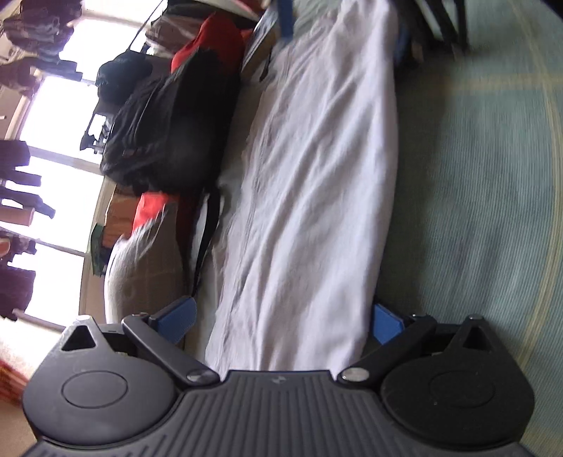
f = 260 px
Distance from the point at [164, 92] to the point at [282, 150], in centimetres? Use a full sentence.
The distance separating the point at [282, 150] and the point at [164, 92] is roughly 38.1cm.

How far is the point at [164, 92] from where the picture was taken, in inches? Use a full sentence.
The z-distance from the camera to the point at [164, 92] is 17.7in.

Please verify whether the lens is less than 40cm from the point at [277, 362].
Yes

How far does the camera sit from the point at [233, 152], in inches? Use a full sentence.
The point at [233, 152] has a depth from the camera of 17.1in.

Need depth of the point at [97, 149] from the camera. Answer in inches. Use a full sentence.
The point at [97, 149] lies at roughly 55.2in from the camera.

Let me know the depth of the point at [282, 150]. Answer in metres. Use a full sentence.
The depth of the point at [282, 150] is 0.248m.

